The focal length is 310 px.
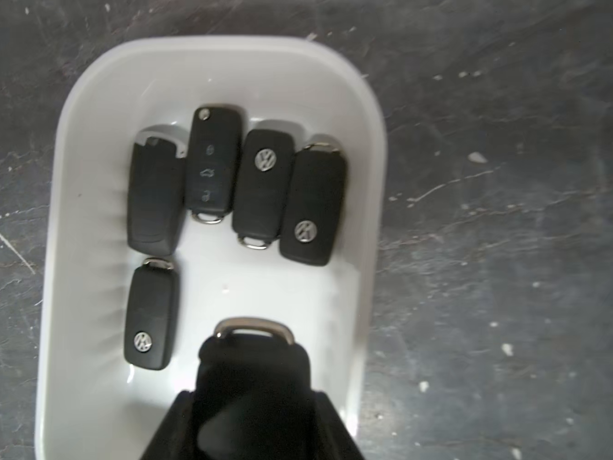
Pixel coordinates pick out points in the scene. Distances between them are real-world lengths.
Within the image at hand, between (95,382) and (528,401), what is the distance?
25.9 cm

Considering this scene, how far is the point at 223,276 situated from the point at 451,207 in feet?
0.485

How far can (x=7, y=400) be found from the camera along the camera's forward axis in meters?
0.214

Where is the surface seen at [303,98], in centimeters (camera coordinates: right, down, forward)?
(-0.3, -6.9, 17.5)

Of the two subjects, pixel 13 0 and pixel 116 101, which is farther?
pixel 13 0

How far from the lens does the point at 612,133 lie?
198 mm

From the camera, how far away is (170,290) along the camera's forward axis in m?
0.191

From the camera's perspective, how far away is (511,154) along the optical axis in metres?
0.200

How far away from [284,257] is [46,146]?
0.201 meters

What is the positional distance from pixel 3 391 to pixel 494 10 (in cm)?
42.8

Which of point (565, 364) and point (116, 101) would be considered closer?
point (116, 101)

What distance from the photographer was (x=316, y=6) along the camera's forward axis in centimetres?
20.1

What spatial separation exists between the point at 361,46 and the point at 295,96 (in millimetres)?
60

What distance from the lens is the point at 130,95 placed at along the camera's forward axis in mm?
155

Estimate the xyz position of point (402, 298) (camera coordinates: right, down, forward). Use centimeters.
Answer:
(5.7, 4.0, 20.3)

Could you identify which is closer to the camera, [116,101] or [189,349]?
[116,101]

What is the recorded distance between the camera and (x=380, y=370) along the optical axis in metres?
0.204

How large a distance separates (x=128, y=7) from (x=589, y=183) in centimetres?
31.0

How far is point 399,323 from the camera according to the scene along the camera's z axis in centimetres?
20.3

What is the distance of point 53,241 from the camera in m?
0.141

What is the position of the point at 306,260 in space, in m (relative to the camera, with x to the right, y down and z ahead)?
(-0.002, 0.017, 0.184)
